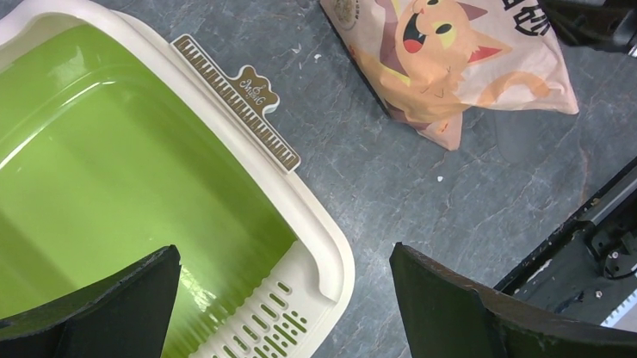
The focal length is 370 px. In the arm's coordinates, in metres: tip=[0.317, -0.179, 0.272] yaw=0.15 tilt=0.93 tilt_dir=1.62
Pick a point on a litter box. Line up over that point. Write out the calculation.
Litter box: at (105, 154)
Going straight down, the gripper lands at: (253, 235)
Offset right in the image ≈ -0.153 m
Offset up in the image ≈ 0.084 m
Image right, in the arm's axes = (cos(yaw), sin(yaw)) = (cos(0.15), sin(0.15)) = (0.989, 0.149)
Image up, in the arm's axes = (-sin(yaw), cos(yaw)) = (-0.149, 0.989)
Move = offset right × image right + offset up × image up = -0.153 × (0.989, 0.149) + 0.084 × (-0.149, 0.989) = (-0.164, 0.060) m
New position = tip + move = (0.317, -0.179) + (-0.164, 0.060) = (0.153, -0.119) m
Distance to move = √((-0.164)² + 0.060²) = 0.175 m
Lined up before moving (within 0.02 m)? 0.175 ≥ 0.02, so no
